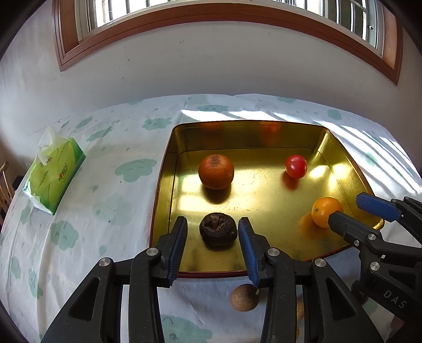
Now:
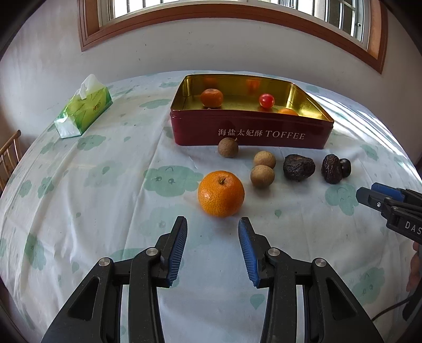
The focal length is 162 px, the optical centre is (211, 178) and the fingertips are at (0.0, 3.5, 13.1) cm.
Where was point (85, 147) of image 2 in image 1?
[60, 243]
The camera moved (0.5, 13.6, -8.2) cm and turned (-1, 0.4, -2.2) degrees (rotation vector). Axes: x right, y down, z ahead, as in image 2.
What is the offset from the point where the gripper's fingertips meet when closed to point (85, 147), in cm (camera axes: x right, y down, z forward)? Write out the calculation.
Match in image 1: (60, 243)
Lens distortion: too large to triangulate
Estimated depth ≈ 21.8 cm
Right of the camera ≈ -22.2 cm
Down from the camera ≈ -5.3 cm
Offset = (right, down, depth) − fingertips = (-22.2, -5.3, 21.8) − (0.0, 3.5, 13.1) = (-22.2, -8.8, 8.7) cm
Between the fingers? no
